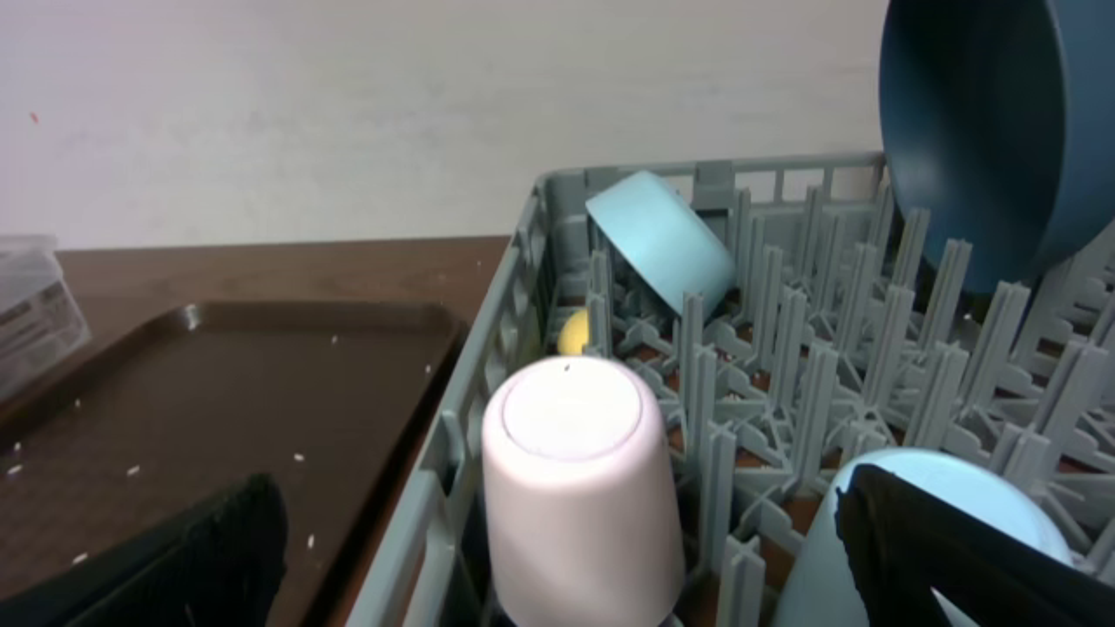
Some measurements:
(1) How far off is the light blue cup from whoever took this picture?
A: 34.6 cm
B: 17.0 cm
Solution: A
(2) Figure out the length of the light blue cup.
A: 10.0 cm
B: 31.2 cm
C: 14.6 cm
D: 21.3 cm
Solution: A
